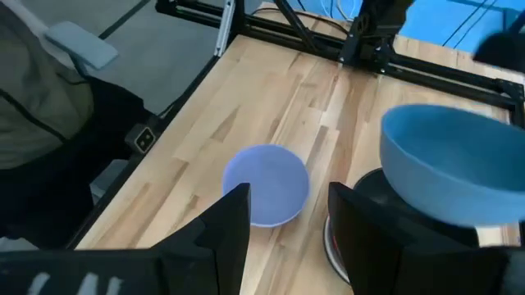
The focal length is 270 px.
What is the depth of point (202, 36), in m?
2.15
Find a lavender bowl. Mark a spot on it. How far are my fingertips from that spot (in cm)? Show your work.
Where the fingertips would meet: pixel (292, 194), depth: about 10.9 cm
Lavender bowl: pixel (267, 184), depth: about 48.6 cm
Ahead = object depth - fingertip depth = 48.6 - 10.9 = 37.7 cm
Right of the fingertips: about -1.1 cm
Down from the fingertips: about 4.7 cm
Distance = sqrt(ahead^2 + right^2 + down^2) = sqrt(37.7^2 + (-1.1)^2 + 4.7^2) = 38.0 cm
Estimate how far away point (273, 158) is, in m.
0.49
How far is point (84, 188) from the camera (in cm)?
78.8
